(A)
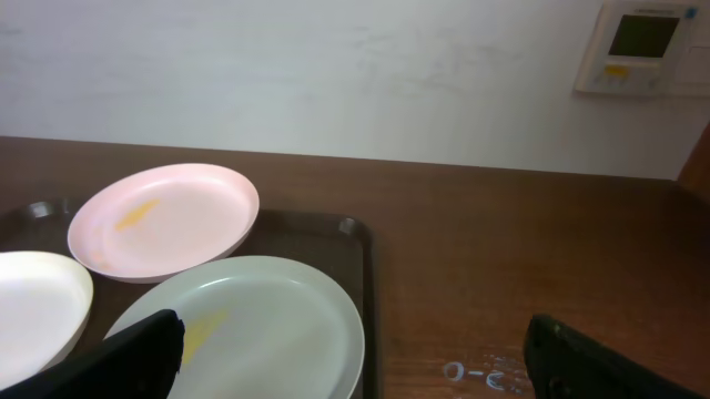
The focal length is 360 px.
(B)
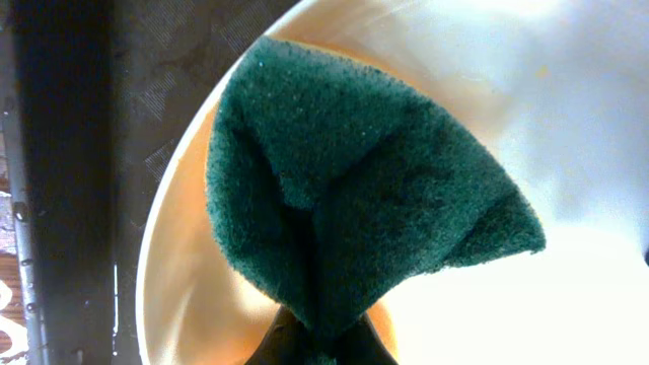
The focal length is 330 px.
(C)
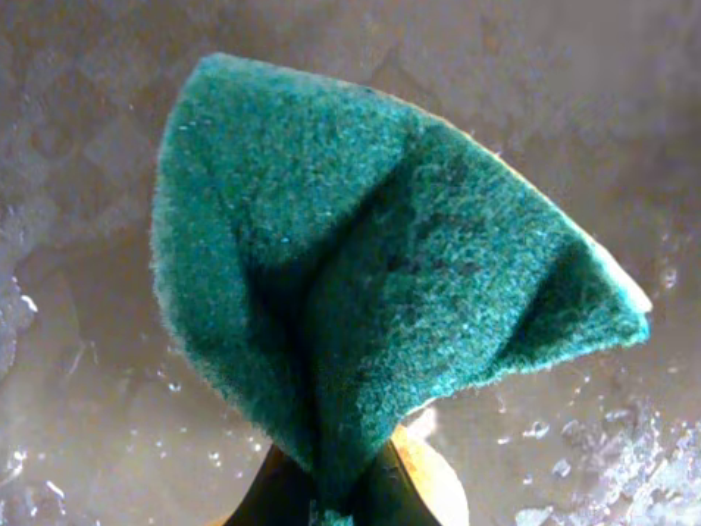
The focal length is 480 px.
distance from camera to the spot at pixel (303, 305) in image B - 7.6 centimetres
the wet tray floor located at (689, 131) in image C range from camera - 16.3 centimetres
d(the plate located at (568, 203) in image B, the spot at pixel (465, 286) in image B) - 4.5 centimetres
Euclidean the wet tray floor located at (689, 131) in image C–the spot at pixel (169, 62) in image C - 16.5 centimetres
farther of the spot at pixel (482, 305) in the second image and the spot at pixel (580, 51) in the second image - the spot at pixel (482, 305) in the second image
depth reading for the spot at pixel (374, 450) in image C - 7.2 centimetres
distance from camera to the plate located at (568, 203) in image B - 11.1 centimetres
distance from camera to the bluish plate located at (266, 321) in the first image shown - 30.0 centimetres
